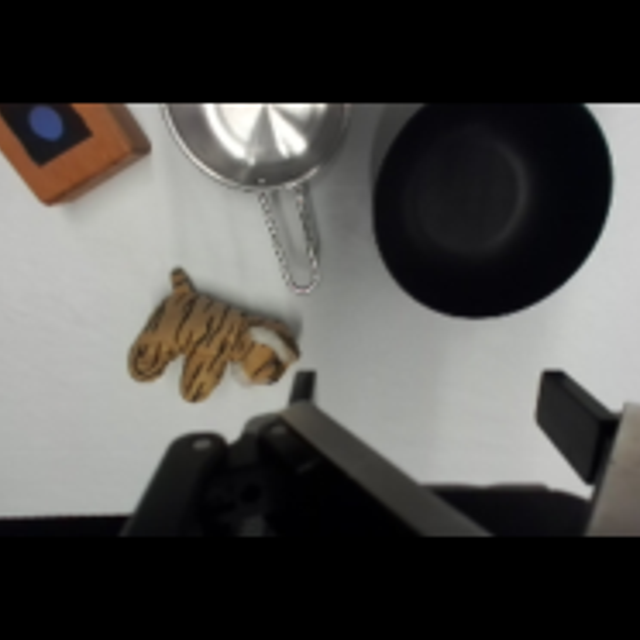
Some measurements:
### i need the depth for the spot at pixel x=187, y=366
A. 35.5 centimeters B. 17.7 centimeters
A

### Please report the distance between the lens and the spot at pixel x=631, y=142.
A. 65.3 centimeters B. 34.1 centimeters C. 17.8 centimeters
B

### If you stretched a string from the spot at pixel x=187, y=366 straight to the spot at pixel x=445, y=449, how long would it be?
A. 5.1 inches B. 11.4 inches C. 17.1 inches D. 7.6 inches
B

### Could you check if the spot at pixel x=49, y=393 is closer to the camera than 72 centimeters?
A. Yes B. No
A

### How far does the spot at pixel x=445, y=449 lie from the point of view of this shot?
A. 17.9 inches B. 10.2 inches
A

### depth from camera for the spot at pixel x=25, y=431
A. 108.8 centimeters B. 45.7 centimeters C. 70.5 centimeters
B

